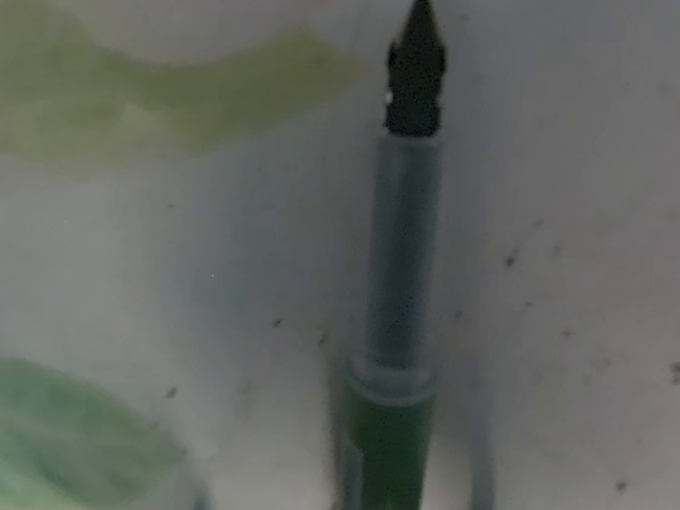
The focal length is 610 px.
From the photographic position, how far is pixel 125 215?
7.8 centimetres

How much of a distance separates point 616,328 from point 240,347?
52 millimetres

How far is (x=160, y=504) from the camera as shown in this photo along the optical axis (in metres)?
0.097

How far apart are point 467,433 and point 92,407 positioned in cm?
5.5

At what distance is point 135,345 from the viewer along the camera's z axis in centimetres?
8.6

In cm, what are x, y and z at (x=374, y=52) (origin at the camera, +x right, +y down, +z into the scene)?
(0.4, -2.2, 7.1)

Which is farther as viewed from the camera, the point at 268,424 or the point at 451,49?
the point at 268,424

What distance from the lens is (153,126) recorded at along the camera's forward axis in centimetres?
7.4

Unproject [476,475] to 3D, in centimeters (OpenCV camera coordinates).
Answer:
(2.1, 3.1, 9.6)

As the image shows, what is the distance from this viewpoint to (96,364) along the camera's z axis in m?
0.087

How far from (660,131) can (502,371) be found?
0.120 feet

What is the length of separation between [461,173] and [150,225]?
40 mm

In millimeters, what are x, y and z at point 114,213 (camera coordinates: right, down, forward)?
(-29, -5, 78)

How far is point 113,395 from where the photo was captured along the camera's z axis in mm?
89

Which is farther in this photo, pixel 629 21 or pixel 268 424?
pixel 268 424

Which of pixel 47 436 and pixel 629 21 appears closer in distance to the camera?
pixel 629 21

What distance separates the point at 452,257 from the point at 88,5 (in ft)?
0.174

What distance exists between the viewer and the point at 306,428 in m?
0.092

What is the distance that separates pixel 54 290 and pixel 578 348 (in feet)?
0.237

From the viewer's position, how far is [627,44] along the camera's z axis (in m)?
0.070

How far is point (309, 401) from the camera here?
0.090 metres
